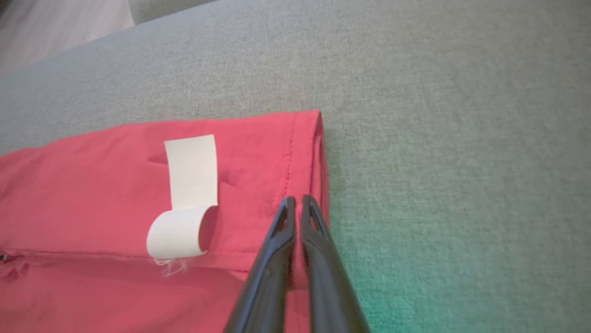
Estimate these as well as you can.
Is the gap between the camera and the curled white tag located at x=189, y=184 smaller than 6cm?
(A) No
(B) Yes
(A) No

Quick check: how far is the curled white tag located at x=189, y=184 from the point at x=147, y=96?
(A) 83cm
(B) 23cm
(C) 12cm
(D) 43cm
(C) 12cm

Give the depth of the point at x=188, y=77 relative to the camera.
(A) 8cm
(B) 2cm
(C) 4cm
(D) 18cm
(D) 18cm

Distance from the point at x=138, y=314 to the point at x=248, y=104?
(A) 29cm
(B) 20cm
(C) 14cm
(D) 10cm
(C) 14cm

So how far away from us is the point at x=118, y=11 in this picture?
(A) 98cm
(B) 12cm
(C) 48cm
(D) 24cm
(A) 98cm

